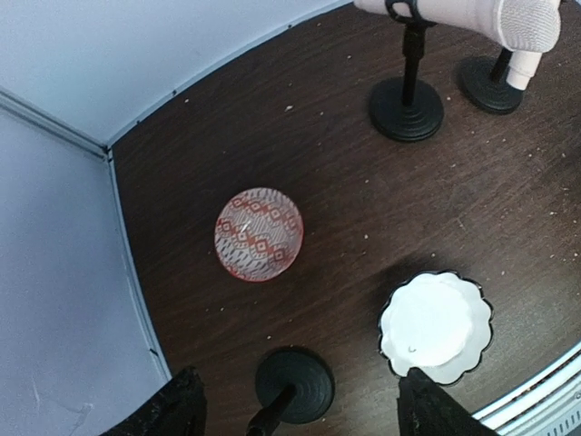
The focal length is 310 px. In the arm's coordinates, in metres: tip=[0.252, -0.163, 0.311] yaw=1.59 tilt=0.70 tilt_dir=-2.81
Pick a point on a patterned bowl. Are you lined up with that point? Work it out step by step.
Patterned bowl: at (259, 224)
Spot straight below the gripper: (357, 321)
Error right in the image ≈ -0.131 m
Error up in the image ≈ 0.132 m
Image right, in the arm's axes = (cos(yaw), sin(yaw)) = (cos(1.59), sin(1.59)) = (-0.019, 1.000)
Image up, in the arm's axes = (-sin(yaw), cos(yaw)) = (-1.000, -0.019)
Move = error right × image right + error up × image up = -0.131 × (-0.019, 1.000) + 0.132 × (-1.000, -0.019) = (-0.130, -0.134) m
Goal = tip + move = (0.252, -0.163) + (-0.130, -0.134) = (0.122, -0.297) m
Length of the move = √((-0.130)² + (-0.134)²) = 0.187 m
Lined up (within 0.02 m)? 0.187 ≥ 0.02, so no
